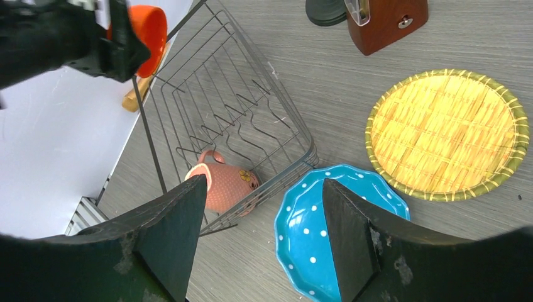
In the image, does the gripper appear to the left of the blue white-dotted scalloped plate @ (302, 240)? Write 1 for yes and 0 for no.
1
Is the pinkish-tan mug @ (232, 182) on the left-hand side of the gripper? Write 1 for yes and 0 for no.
1
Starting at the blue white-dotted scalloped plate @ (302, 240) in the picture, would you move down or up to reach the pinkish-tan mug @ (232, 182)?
up
